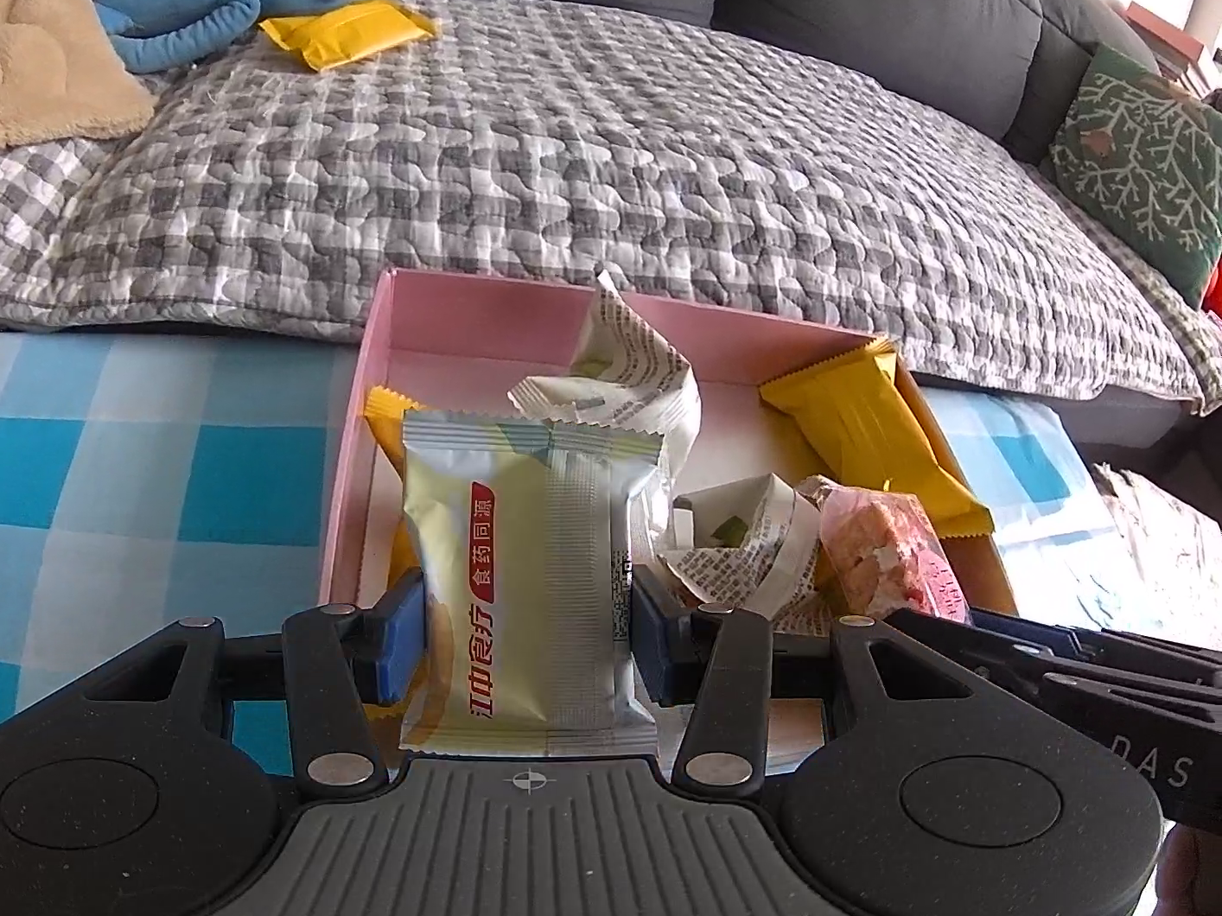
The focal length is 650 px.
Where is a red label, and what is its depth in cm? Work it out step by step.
Position in the image: (480, 505)
Opposite edges: (481, 600), (482, 484)
Size in the image = √((482 − 481)² + (600 − 484)²) = 116 px
True size ≈ 2.6 cm
Distance from the camera = focal length × true size / size in the image = 650 × 2.6 / 116 = 14.6 cm
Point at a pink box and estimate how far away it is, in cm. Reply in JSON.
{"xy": [451, 340], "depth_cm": 28.3}
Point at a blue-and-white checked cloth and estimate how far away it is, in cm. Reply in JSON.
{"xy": [43, 500], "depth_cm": 20.3}
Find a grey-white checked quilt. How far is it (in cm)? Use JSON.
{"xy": [547, 142], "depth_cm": 32.3}
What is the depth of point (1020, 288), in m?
0.374
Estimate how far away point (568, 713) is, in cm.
13.1
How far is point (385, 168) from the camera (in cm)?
29.6
